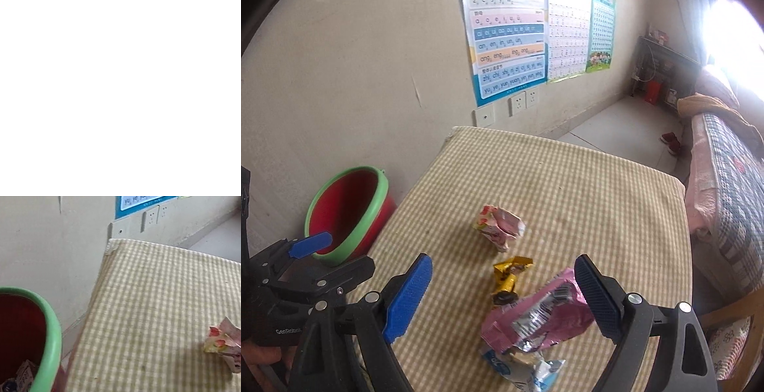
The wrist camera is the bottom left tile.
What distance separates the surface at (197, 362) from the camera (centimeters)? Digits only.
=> 25.9
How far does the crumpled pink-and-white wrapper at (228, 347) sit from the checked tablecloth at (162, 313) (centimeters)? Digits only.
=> 11.1
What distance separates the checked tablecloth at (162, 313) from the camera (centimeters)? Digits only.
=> 31.5
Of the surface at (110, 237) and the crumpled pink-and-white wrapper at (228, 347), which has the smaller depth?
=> crumpled pink-and-white wrapper at (228, 347)
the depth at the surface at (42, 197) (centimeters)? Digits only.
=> 42.6
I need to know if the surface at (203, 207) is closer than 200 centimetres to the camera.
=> Yes
